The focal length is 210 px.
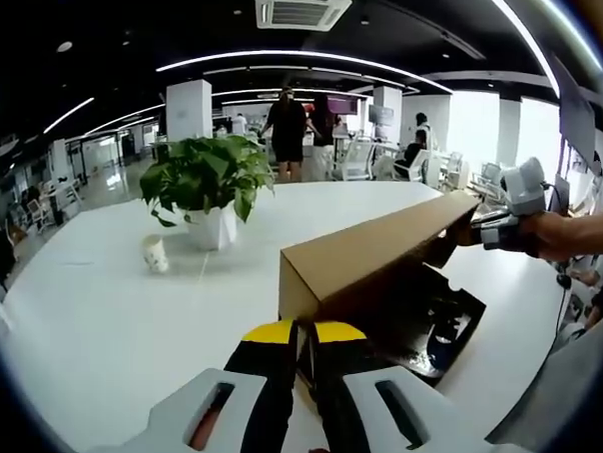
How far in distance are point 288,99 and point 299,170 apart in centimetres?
102.8

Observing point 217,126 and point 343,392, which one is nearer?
point 343,392

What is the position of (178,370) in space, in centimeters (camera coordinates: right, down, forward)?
(-19.6, 22.6, 23.3)

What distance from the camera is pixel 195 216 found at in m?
0.46

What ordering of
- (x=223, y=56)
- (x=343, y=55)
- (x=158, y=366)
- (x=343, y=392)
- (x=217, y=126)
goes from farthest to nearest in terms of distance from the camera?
(x=217, y=126) → (x=343, y=55) → (x=223, y=56) → (x=158, y=366) → (x=343, y=392)

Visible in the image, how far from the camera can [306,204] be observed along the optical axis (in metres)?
0.83

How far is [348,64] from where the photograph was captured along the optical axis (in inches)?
164.06

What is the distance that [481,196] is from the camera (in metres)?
2.99

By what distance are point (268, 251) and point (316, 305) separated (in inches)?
18.22

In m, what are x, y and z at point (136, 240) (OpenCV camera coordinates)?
(-0.580, 0.049, 0.572)

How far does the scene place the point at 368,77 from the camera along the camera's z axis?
15.408 ft

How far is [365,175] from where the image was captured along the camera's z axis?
2.86 metres

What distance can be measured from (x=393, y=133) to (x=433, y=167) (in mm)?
2547

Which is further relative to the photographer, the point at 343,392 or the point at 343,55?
the point at 343,55

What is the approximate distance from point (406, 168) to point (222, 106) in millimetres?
5439

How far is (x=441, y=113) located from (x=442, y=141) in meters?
0.88

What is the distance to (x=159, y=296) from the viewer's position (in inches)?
14.59

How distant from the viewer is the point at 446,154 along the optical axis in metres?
3.98

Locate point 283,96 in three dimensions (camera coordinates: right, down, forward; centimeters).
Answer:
(-25.7, -175.7, 247.0)

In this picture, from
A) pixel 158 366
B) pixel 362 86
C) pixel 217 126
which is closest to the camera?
pixel 158 366

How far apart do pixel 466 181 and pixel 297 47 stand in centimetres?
478.0

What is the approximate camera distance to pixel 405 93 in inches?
207.58

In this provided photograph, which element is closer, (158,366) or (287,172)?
(158,366)
